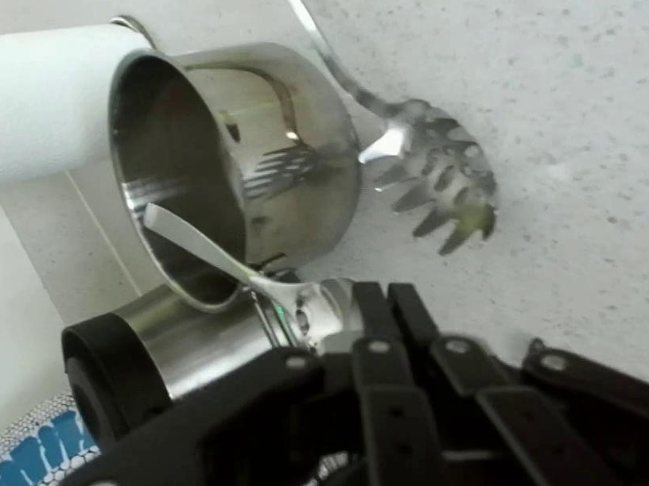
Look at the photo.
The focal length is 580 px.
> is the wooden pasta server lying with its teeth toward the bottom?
it's metal, not wooden; teeth do point down
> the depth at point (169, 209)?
43.4 cm
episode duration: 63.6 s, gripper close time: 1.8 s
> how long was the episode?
The episode lasted 63.6 s.
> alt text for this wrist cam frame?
Gripper over metal kitchenware on a counter
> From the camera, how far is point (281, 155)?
33.9 cm
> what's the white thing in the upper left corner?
a white roll, looks like paper towel
